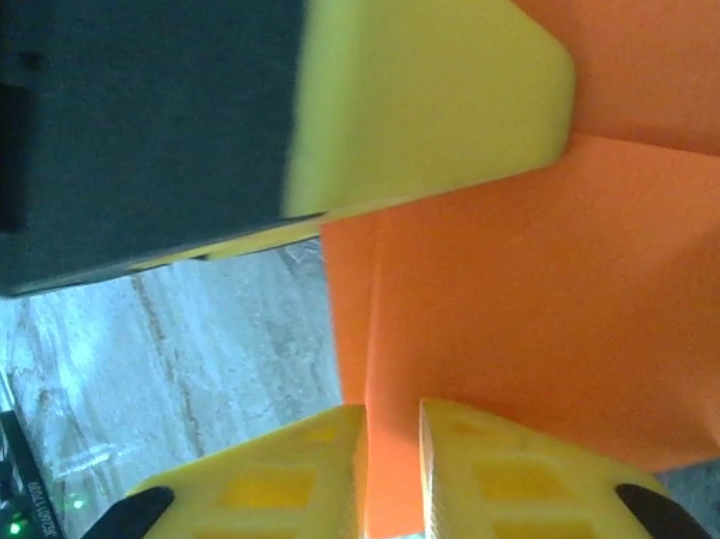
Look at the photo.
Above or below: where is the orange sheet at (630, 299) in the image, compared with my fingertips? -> above
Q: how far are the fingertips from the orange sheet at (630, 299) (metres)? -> 0.044
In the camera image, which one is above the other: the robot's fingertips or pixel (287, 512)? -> the robot's fingertips
